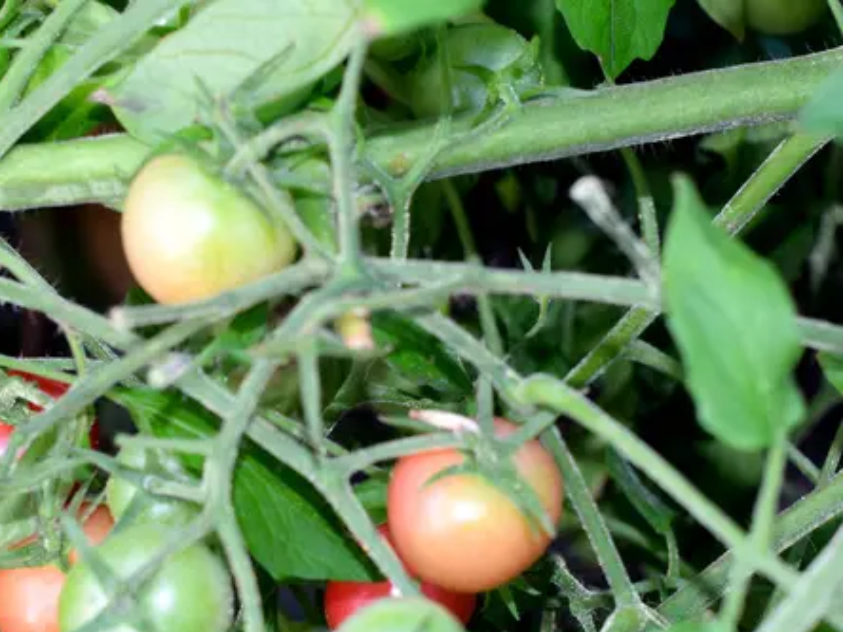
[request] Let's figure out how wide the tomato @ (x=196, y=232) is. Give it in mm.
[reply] 32 millimetres
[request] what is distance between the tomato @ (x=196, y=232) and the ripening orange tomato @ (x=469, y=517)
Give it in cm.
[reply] 8 centimetres
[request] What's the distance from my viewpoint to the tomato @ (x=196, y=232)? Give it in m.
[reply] 0.41 metres
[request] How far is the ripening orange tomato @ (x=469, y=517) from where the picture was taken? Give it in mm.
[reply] 429 millimetres
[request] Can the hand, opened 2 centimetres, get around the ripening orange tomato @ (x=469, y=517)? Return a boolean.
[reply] false
